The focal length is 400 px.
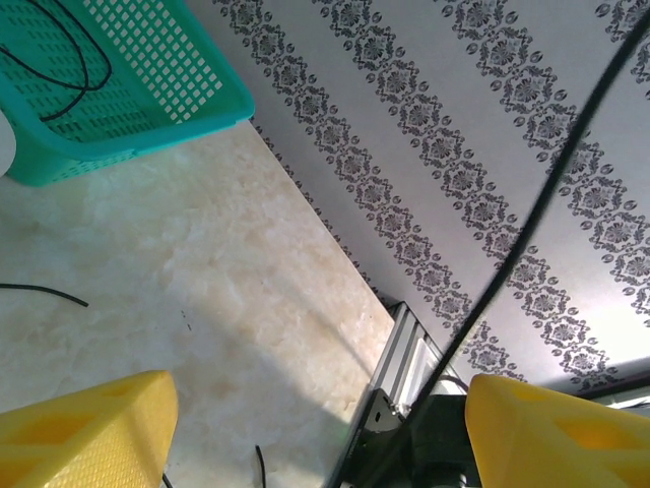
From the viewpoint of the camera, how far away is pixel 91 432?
6.4cm

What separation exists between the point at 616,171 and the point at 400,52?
0.337m

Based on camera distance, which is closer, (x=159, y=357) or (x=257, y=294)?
(x=159, y=357)

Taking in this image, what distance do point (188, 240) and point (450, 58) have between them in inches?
17.02

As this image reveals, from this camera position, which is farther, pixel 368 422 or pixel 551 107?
pixel 551 107

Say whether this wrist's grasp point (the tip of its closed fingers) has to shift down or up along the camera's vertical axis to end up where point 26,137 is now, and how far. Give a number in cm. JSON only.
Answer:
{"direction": "up", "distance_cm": 10.4}

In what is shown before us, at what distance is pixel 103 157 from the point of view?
27.2cm

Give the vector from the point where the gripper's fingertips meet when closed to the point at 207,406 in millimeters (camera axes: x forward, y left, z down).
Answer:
(264, 100, 108)

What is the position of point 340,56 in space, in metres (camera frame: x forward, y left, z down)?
(0.611, -0.035, -0.293)

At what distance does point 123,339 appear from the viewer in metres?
0.330

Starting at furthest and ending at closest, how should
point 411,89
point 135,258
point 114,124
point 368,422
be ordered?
point 411,89, point 368,422, point 114,124, point 135,258

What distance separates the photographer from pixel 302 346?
1.585 feet

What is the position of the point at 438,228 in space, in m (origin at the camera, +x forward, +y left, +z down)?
(0.657, -0.197, -0.031)

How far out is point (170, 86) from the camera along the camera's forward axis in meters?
0.464

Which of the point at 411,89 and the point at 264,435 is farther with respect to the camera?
the point at 411,89

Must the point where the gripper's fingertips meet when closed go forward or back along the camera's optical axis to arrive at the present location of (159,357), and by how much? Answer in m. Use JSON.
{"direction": "forward", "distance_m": 0.253}

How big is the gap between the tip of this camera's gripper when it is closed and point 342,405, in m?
0.426

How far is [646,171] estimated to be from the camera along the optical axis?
517 mm

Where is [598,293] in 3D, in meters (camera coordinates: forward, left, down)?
(0.598, -0.424, 0.069)

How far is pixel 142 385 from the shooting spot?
3.20 inches

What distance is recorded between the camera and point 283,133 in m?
0.697

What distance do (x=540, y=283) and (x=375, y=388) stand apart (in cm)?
31.6

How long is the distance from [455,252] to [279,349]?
35.8 cm

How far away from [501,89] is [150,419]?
600 millimetres

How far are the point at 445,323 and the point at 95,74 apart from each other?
0.641m

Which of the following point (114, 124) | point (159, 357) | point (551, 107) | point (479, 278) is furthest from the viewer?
point (479, 278)

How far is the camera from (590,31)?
48.4 centimetres
